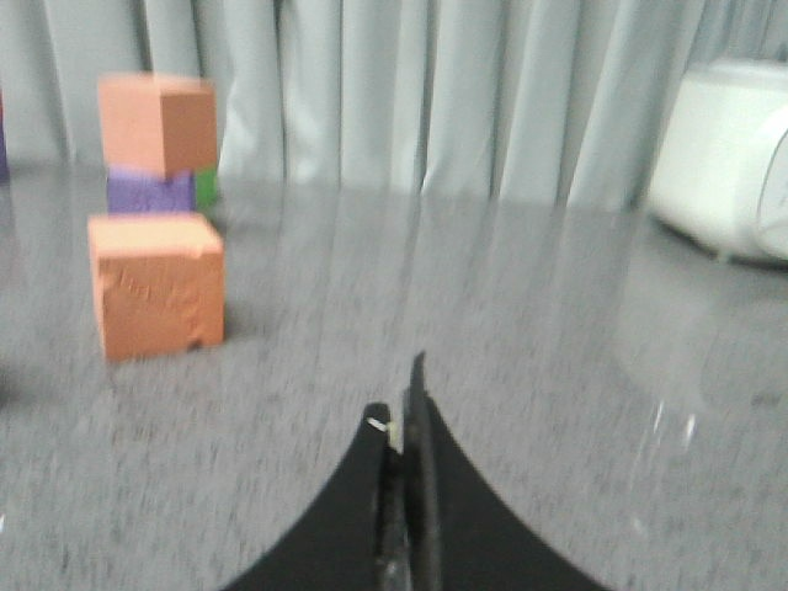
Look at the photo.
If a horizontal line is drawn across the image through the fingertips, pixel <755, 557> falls below it.
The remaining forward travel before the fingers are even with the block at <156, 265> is 20.5cm.
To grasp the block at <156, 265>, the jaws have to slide left.
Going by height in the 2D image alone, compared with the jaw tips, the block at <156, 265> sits higher.
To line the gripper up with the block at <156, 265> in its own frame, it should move 12.7cm to the left and 3.4cm down.
